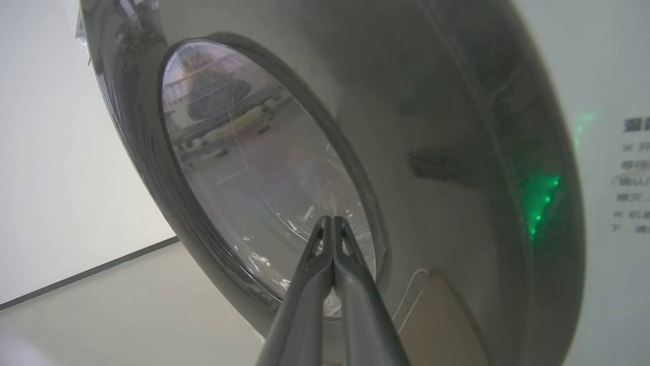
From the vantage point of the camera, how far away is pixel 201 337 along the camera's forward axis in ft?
2.277

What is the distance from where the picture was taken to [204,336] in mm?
694
